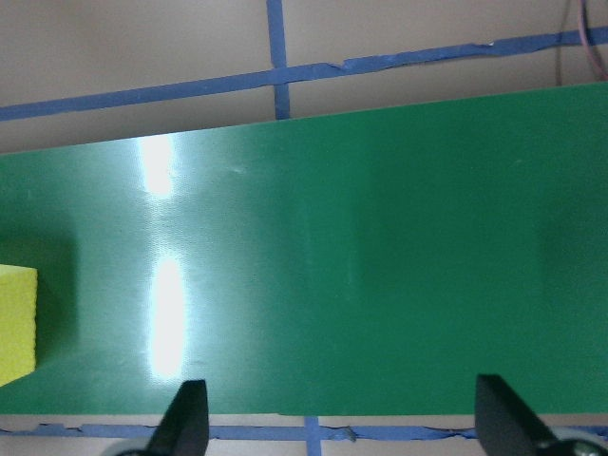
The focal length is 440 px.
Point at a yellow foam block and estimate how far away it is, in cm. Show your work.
Pixel: (17, 280)
Edge pixels: (18, 267), (18, 377)
Size in the image = 377 − 267 = 110 px
True size ≈ 6.2 cm
Distance from the camera = focal length × true size ÷ size in the image = 440 × 6.2 ÷ 110 = 24.8 cm
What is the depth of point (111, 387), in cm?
24.5
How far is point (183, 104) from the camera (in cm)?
29.9
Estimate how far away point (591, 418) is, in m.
0.271
